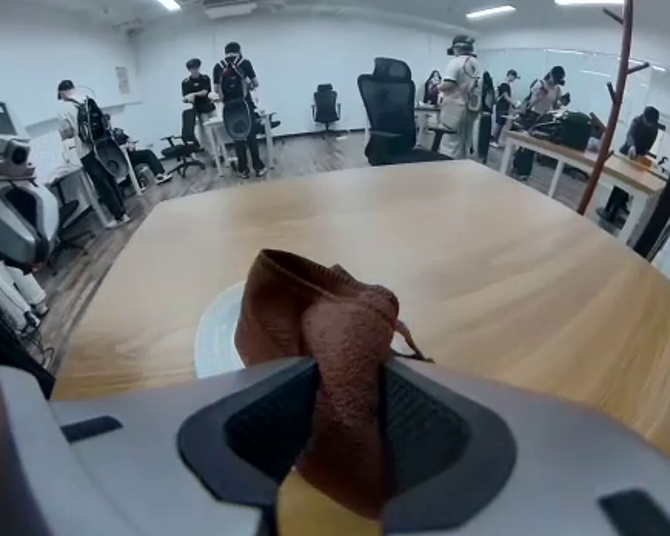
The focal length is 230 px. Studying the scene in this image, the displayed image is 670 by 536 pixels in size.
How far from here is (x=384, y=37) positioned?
338.8 centimetres

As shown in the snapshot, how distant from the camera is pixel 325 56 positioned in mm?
3649

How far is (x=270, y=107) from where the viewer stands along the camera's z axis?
4208 millimetres

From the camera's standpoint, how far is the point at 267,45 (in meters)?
3.408

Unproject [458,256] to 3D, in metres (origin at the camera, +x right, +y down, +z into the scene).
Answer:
(0.142, -0.012, 0.247)

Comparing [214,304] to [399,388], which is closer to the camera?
[399,388]

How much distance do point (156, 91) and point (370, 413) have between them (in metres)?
5.983

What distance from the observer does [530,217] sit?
1.010 ft

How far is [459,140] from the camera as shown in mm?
1825

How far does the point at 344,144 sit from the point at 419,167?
4329mm

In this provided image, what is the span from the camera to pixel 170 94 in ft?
11.116

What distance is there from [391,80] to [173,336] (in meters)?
1.876

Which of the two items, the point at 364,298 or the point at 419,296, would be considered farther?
the point at 419,296

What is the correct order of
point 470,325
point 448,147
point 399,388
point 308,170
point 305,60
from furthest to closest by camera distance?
point 305,60
point 308,170
point 448,147
point 470,325
point 399,388

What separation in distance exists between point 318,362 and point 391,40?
19.305 feet

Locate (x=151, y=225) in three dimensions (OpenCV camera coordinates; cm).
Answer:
(-32.7, -6.9, 35.1)

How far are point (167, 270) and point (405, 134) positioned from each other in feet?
5.780

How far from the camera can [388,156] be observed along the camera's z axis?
1410 mm

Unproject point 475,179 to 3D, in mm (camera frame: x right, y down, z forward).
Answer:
(309, -192, 438)

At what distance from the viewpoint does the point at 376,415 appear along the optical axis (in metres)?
0.091

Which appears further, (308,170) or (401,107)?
(308,170)

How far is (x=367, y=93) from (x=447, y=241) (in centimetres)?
155.3

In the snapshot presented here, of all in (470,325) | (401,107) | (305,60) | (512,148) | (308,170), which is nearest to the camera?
(470,325)
